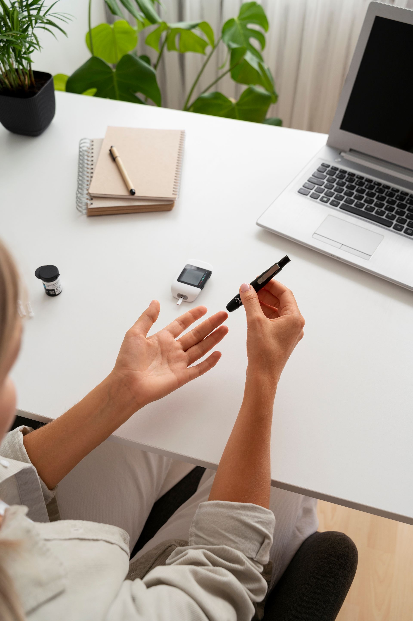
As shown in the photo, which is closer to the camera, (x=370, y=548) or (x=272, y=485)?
(x=272, y=485)

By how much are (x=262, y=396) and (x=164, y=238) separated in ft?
1.40

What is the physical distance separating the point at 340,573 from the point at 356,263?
54cm

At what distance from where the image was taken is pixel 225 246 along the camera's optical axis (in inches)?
35.7

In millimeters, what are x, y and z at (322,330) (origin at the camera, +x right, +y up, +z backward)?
(205, -35, -775)

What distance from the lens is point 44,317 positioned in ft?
2.57

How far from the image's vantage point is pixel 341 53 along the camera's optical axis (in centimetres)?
197

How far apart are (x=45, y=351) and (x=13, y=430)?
0.13 m

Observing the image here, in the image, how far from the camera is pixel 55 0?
1.71m

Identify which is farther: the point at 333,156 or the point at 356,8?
the point at 356,8

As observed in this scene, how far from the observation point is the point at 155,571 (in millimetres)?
546

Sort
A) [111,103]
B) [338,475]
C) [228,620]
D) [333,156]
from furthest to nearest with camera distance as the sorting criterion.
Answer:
[111,103] > [333,156] > [338,475] > [228,620]

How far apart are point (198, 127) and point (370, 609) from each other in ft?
4.33

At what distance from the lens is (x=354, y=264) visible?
2.84ft

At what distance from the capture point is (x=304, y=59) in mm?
2027

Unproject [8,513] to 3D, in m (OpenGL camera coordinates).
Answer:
(-0.22, -0.23, -0.49)

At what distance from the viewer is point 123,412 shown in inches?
25.4

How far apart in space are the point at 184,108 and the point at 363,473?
175 cm

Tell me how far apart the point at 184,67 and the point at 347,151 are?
1522mm

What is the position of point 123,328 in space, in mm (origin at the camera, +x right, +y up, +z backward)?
(-144, -31, -766)

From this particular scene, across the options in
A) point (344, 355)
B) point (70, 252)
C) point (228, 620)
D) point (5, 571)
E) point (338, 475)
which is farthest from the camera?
point (70, 252)

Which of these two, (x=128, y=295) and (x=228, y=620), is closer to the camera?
(x=228, y=620)

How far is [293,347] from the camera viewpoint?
698 mm
